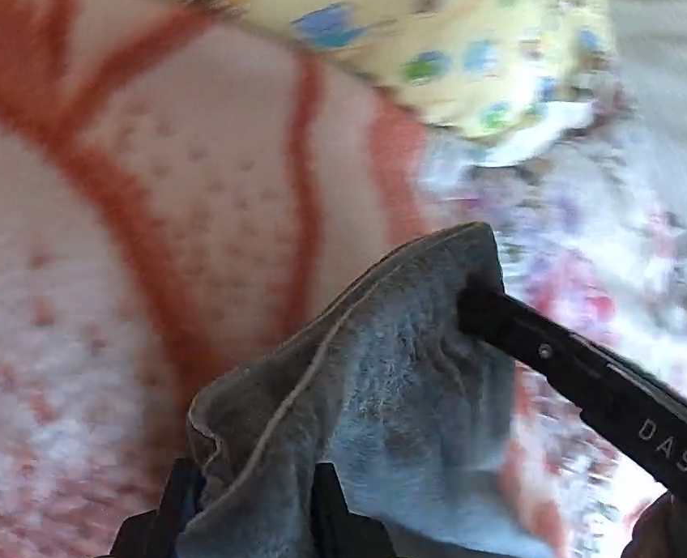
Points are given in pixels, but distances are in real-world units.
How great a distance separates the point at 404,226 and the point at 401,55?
0.101 metres

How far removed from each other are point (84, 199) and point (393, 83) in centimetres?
19.4

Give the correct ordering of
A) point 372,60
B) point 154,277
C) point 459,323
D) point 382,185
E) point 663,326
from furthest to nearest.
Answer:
point 663,326 → point 382,185 → point 372,60 → point 459,323 → point 154,277

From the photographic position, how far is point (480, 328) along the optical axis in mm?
186

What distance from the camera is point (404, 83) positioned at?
282mm

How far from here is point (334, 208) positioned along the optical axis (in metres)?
0.261

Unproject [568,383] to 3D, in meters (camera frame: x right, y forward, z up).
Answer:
(0.074, 0.149, -0.031)

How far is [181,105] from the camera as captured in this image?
0.668 ft

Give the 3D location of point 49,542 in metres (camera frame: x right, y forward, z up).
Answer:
(-0.083, 0.111, -0.075)

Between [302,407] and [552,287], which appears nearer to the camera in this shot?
[302,407]

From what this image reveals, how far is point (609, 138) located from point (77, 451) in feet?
1.447

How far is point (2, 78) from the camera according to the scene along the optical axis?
0.464 ft

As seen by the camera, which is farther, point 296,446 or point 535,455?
point 535,455

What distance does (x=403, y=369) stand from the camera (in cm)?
16.8

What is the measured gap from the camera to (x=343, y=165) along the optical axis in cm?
27.4

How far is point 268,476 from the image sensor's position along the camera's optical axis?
0.089 metres

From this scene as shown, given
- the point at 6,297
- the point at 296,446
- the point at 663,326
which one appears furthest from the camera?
the point at 663,326

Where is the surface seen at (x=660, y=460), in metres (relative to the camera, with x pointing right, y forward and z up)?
(0.093, 0.114, -0.046)

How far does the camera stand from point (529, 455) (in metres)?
0.335

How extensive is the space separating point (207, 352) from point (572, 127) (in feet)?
1.122

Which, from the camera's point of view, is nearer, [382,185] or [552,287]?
[382,185]

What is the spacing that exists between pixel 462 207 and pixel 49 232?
0.929 feet

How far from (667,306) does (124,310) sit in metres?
0.477
